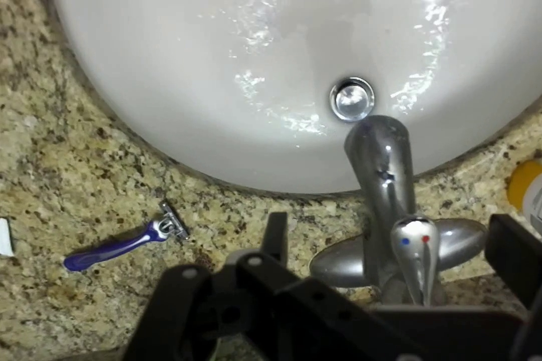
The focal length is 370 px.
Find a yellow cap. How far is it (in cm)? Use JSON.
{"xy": [529, 169], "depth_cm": 29.2}
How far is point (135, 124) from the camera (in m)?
0.307
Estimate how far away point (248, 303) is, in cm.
11.4
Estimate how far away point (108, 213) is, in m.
0.329
